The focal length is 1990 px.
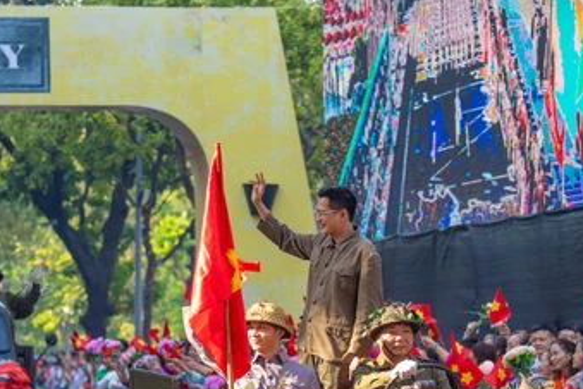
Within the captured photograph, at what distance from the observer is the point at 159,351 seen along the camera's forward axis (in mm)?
24773

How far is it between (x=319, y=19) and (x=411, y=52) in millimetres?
16006

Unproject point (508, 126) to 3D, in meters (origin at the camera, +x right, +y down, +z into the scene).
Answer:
(2.95, -0.92, 27.21)

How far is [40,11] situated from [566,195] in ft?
37.6

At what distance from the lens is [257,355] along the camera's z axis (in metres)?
10.7

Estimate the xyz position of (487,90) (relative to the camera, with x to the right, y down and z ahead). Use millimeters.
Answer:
(2735, -1452, 27898)

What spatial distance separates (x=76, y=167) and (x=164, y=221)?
9.09m

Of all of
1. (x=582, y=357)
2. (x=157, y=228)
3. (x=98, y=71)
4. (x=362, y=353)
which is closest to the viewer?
(x=362, y=353)

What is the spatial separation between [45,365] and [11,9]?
1182 cm

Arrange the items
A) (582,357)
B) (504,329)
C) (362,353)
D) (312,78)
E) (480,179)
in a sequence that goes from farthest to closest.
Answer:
(312,78)
(480,179)
(504,329)
(582,357)
(362,353)

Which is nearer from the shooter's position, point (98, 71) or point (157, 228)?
point (98, 71)

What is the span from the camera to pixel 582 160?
25093 millimetres

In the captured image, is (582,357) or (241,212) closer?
(582,357)

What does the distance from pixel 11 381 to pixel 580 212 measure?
884 centimetres

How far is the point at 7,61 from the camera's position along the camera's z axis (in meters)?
33.2

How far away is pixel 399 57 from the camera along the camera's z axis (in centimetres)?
3118

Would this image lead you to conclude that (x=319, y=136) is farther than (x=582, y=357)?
Yes

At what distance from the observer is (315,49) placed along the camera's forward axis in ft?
154

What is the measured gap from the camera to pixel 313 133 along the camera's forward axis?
49.0 meters

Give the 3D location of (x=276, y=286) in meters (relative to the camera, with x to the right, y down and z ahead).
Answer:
(-0.27, 1.60, 34.57)

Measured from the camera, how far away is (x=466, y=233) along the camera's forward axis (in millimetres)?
28127

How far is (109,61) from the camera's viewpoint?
111 feet

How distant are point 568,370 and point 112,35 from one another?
18121 millimetres
